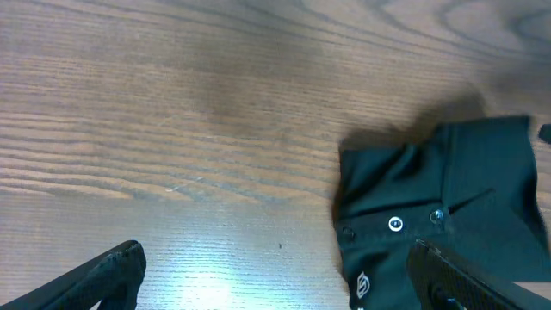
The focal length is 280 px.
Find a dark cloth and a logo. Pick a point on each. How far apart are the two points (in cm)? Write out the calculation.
Dark cloth: at (463, 176), depth ≈ 28.9 cm
Logo: at (364, 285), depth ≈ 27.7 cm
Gap in the image plane ≈ 15.2 cm
Depth gap = 28.9 - 27.7 = 1.2 cm
Distance = √(gap in the image plane² + depth gap²) = √(15.2² + 1.2²) = 15.2 cm
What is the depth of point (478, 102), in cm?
35.7
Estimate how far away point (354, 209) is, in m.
0.285
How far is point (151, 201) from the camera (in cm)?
28.9
